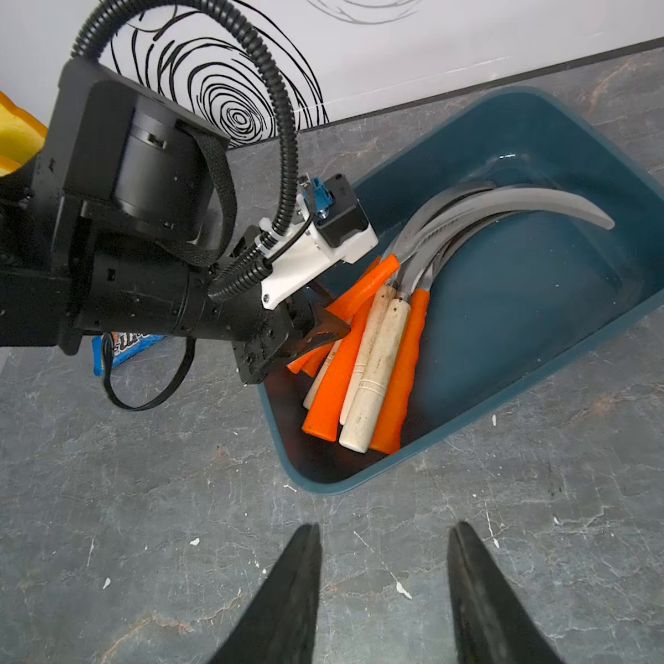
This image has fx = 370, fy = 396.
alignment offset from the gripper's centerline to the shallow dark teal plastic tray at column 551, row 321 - 0.15 meters right, 0.05 meters down
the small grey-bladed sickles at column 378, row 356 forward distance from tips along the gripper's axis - 0.21 meters
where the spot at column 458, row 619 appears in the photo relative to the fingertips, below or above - below
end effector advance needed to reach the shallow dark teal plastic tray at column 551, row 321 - 0.24 meters
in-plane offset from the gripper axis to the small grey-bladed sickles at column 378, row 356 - 0.01 meters left, 0.07 meters down
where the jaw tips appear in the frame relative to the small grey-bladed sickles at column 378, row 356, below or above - below
